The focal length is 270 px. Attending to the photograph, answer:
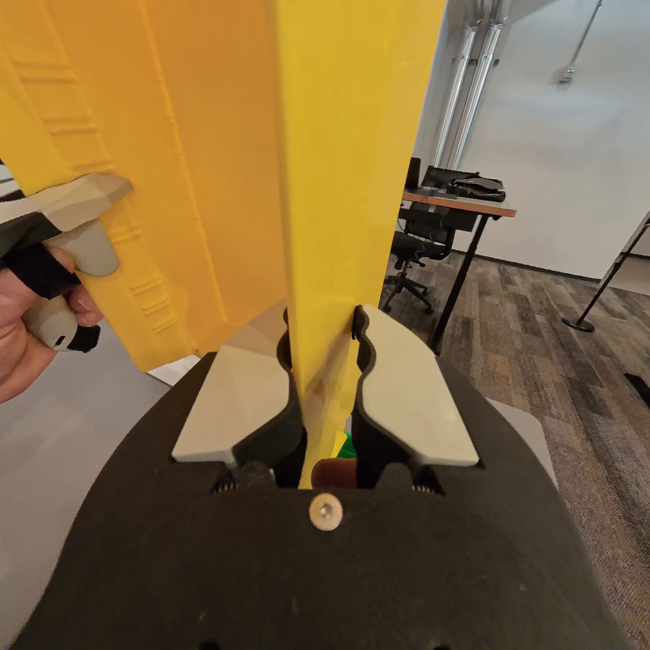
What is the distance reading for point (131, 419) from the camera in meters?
0.43

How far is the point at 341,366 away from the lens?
5.43 inches

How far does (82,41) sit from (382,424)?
9.80 inches

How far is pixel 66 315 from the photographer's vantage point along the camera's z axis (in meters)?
0.21

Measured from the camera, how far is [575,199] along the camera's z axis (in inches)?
131.83

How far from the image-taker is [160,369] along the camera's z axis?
0.53 metres

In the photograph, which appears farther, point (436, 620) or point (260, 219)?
point (260, 219)

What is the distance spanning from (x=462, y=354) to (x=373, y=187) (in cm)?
205.7

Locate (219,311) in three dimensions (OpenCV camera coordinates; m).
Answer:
(-0.107, -0.014, 0.279)

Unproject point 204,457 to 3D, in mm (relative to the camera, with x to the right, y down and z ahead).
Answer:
(-27, 30, 62)

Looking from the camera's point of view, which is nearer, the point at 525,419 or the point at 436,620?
the point at 436,620

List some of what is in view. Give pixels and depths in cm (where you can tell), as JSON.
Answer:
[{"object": "yellow box", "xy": [211, 141], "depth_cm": 17.6}, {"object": "dark red cube", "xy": [334, 473], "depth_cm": 13.2}, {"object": "desk", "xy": [460, 207], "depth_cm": 132.7}, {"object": "green cube", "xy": [348, 445]}, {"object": "office chair", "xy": [415, 253], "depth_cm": 213.5}]

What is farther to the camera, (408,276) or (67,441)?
(408,276)

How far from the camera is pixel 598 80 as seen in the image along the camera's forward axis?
288.3cm

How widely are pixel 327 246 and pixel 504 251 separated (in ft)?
15.45

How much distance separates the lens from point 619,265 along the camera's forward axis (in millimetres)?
2209

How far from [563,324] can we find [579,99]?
2.59 meters

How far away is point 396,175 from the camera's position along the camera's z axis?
0.12 metres
